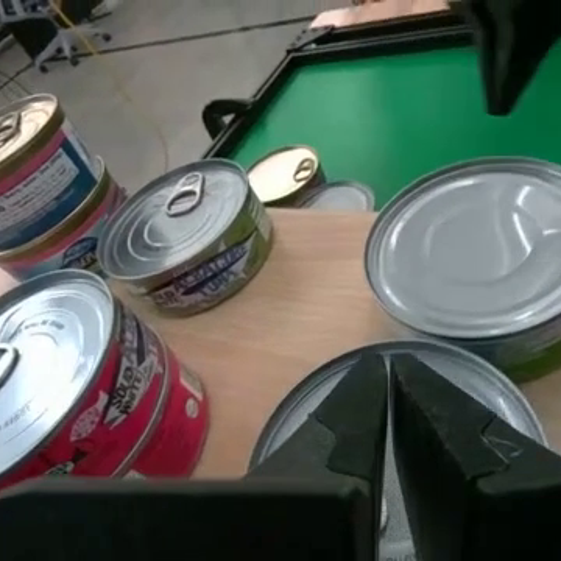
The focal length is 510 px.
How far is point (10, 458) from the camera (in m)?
0.142
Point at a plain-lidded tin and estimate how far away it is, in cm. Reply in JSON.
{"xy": [493, 256], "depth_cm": 16.8}
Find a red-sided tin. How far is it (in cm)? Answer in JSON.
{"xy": [10, 388], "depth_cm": 16.8}
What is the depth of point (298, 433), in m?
0.069
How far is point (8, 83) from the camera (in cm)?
370.1
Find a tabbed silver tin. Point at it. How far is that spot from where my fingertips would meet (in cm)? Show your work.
Where the fingertips would meet: pixel (387, 373), depth ≈ 11.0 cm
Tabbed silver tin: pixel (184, 234), depth ≈ 24.5 cm
Ahead = object depth − fingertip depth = 24.5 − 11.0 = 13.5 cm
Right of the fingertips ≈ -8.6 cm
Down from the fingertips ≈ -4.4 cm
Straight-line distance = √(ahead² + right² + down²) = √(13.5² + (-8.6)² + (-4.4)²) = 16.6 cm
